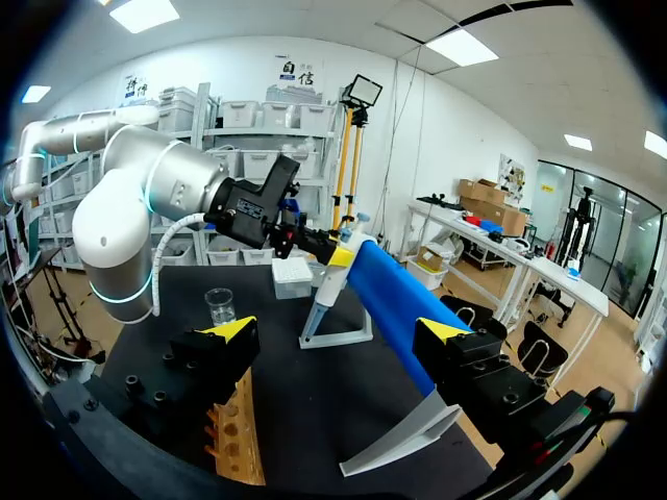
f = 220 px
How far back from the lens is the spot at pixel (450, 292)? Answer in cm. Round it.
Roughly 211 centimeters from the viewpoint.
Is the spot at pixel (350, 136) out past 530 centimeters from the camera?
No.
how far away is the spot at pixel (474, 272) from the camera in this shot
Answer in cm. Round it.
Maybe 260 centimeters.
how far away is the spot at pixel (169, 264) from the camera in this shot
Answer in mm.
It's about 1510 millimeters away.
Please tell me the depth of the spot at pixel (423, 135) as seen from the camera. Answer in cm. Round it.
About 248 centimeters from the camera.
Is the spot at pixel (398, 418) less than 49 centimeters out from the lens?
Yes.
